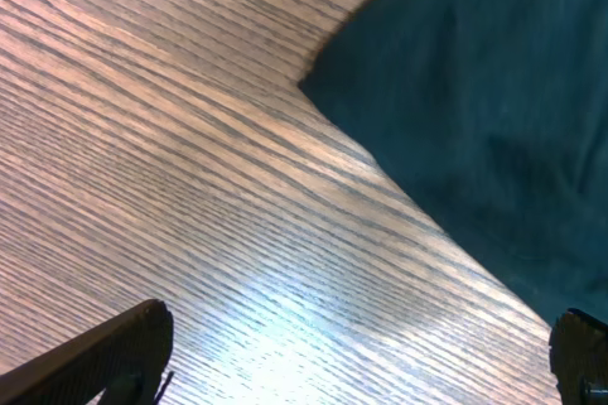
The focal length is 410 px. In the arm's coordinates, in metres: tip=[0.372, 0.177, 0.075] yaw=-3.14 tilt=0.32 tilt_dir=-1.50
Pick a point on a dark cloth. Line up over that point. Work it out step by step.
Dark cloth: at (541, 77)
Where the gripper would land: (367, 233)
Offset right in the image: about 0.069 m
Offset up in the image: about 0.065 m
Image right, in the arm's axes = (cos(yaw), sin(yaw)) = (cos(-3.14), sin(-3.14)) = (-1.000, -0.002)
Image up, in the arm's axes = (-sin(yaw), cos(yaw)) = (0.002, -1.000)
Move = offset right * image right + offset up * image up = 0.069 * (-1.000, -0.002) + 0.065 * (0.002, -1.000) = (-0.069, -0.065) m
Goal = tip + move = (0.372, 0.177) + (-0.069, -0.065) = (0.303, 0.112) m
Distance to move = sqrt((-0.069)^2 + (-0.065)^2) = 0.095 m
Lined up already (within 0.02 m)? 0.095 >= 0.02, so no
